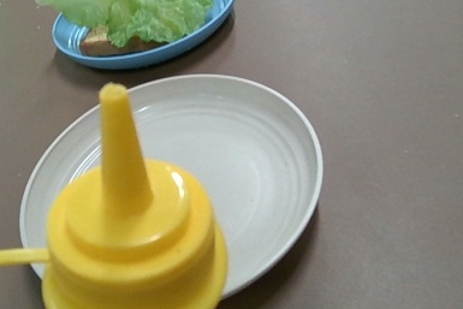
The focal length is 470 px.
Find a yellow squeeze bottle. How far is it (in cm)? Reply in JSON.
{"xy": [134, 279], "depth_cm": 9.3}
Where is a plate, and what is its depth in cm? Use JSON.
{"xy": [227, 129], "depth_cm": 34.3}
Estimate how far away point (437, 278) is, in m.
0.239
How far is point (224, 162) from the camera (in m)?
0.322
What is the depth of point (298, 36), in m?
0.428
